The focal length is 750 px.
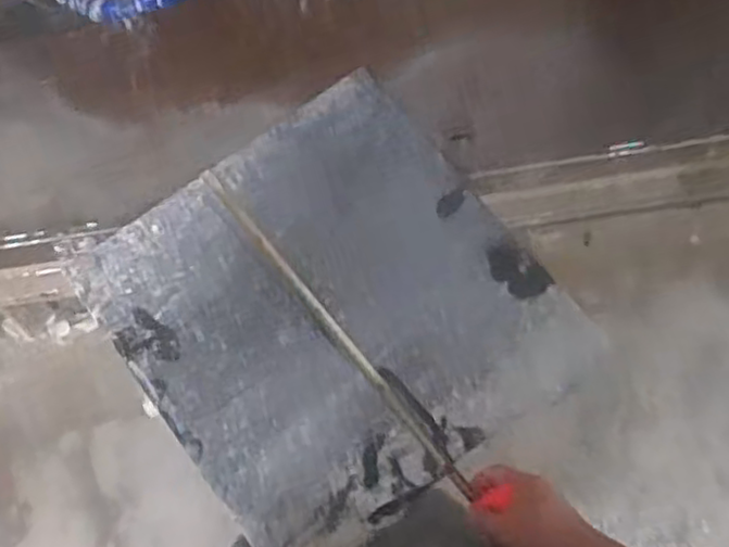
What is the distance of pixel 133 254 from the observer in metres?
0.781

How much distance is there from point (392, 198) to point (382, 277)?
91 mm

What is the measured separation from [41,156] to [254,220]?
267 mm

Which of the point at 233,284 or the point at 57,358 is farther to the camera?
the point at 57,358

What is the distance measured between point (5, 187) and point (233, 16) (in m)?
0.333

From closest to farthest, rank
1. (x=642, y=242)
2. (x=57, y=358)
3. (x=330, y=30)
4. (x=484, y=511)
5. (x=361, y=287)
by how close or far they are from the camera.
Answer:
(x=484, y=511)
(x=361, y=287)
(x=330, y=30)
(x=57, y=358)
(x=642, y=242)

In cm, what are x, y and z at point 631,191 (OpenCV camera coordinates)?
(42.5, -13.8, 130.2)

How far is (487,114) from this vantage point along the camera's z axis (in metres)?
0.894

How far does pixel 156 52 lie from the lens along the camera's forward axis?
843 millimetres

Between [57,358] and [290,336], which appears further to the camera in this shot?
[57,358]

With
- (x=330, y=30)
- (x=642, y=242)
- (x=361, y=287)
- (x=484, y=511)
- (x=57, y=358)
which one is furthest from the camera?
(x=642, y=242)

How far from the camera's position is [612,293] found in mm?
1589

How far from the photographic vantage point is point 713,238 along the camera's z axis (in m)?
1.778

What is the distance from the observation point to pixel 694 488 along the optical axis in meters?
1.585

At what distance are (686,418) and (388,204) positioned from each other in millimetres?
1038

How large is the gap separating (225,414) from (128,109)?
0.376 metres

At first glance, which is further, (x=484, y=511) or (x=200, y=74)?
(x=200, y=74)

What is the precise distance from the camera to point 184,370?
0.754 metres

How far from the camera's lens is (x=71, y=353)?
147.6cm

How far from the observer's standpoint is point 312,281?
0.803m

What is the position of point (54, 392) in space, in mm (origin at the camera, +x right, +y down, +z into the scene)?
(-640, 246, 1470)

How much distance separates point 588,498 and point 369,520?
0.912 meters

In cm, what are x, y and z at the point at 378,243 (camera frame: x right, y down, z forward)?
(1.1, -3.4, 82.8)
